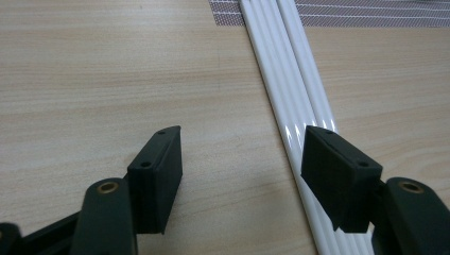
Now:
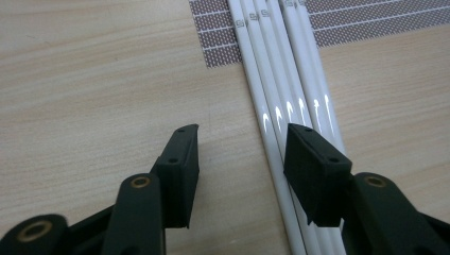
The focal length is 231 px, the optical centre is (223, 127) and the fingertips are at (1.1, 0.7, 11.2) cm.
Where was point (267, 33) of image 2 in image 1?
[266, 7]
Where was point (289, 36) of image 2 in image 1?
[282, 14]
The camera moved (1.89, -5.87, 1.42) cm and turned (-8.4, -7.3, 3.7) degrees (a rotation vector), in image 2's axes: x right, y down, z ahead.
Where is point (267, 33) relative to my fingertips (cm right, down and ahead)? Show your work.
In image 1: (266, 7)
Lens distortion: small
Without the rotation = (266, 7) rotated by (8.4, 7.3, -3.7) degrees = (293, -49)
Disparity in y = -49 - 33 = -82 px
Pixels from centre = -49 - 127 = -176 px
Depth = (focal length * move down - pixels from centre * move ahead) / disparity = (231 * (-5.87) - (-176) * 1.42) / (-82) = (-1355.97 - (-249.92)) / (-82) = -1106.05 / (-82) = 13.5 cm
Right of the camera = (x - centre x) * depth / focal length = (267 - 223) * 13.5 / 231 = 2.6 cm
Down from the camera = (y - centre y) * depth / focal length = (33 - 127) * 13.5 / 231 = -5.5 cm
From the fingertips = (right, down, depth) - fingertips = (2.6, -5.5, 13.5) - (1.1, 0.7, 11.2) = (1.5, -6.2, 2.3) cm
Between the fingers? no
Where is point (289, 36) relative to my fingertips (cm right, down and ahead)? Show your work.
In image 1: (282, 14)
Lens distortion: small
Without the rotation = (282, 14) rotated by (8.4, 7.3, -3.7) degrees = (312, -43)
Disparity in y = -43 - 36 = -79 px
Pixels from centre = -43 - 127 = -170 px
Depth = (focal length * move down - pixels from centre * move ahead) / disparity = (231 * (-5.87) - (-170) * 1.42) / (-79) = (-1355.97 - (-241.4)) / (-79) = -1114.57 / (-79) = 14.1 cm
Right of the camera = (x - centre x) * depth / focal length = (289 - 223) * 14.1 / 231 = 4.0 cm
Down from the camera = (y - centre y) * depth / focal length = (36 - 127) * 14.1 / 231 = -5.6 cm
From the fingertips = (right, down, depth) - fingertips = (4.0, -5.6, 14.1) - (1.1, 0.7, 11.2) = (2.9, -6.3, 2.9) cm
Between the fingers? no
